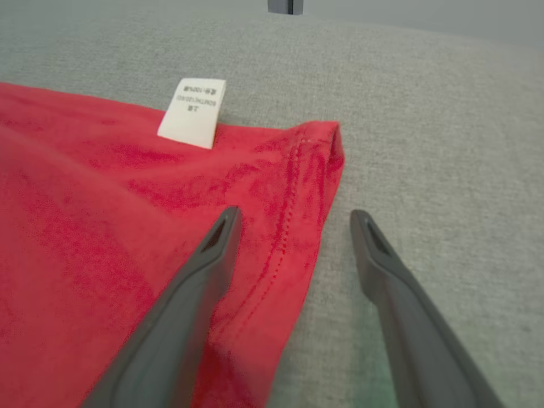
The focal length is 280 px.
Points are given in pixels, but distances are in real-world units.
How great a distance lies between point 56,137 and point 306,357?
14.4cm

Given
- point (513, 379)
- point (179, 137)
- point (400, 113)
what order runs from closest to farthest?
1. point (513, 379)
2. point (179, 137)
3. point (400, 113)

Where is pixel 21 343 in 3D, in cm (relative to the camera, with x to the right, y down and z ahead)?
(-7.9, 4.4, 9.1)

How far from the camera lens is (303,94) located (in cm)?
15.7

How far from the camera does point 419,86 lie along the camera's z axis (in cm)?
16.2

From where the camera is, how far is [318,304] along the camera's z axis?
94mm

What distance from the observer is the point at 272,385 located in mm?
82

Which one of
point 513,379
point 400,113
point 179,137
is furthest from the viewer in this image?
point 400,113

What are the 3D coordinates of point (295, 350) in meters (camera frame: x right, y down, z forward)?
(0.007, 0.046, 0.087)

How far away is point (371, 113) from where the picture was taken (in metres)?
0.15

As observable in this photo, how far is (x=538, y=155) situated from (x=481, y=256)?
79mm

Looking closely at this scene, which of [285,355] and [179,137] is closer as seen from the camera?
[285,355]

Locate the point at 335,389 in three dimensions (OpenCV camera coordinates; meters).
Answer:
(0.019, 0.055, 0.081)

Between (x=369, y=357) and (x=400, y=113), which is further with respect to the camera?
(x=400, y=113)

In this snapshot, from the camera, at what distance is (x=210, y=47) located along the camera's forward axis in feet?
0.62

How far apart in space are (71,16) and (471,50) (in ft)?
1.04

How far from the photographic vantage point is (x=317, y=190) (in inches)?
4.27

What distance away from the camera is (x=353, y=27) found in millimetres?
207

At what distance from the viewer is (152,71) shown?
0.17 m

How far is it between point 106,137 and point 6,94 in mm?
68

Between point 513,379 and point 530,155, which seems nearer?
point 513,379

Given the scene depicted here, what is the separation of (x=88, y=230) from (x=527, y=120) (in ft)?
0.74

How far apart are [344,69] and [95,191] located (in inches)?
6.04
